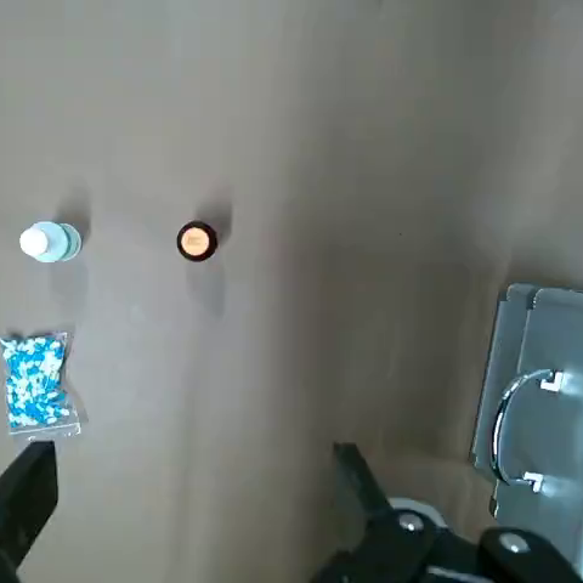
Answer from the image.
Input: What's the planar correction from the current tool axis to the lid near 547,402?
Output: 30.2 cm to the right, 7.9 cm down.
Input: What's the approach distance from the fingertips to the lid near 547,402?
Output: 26.9 cm.
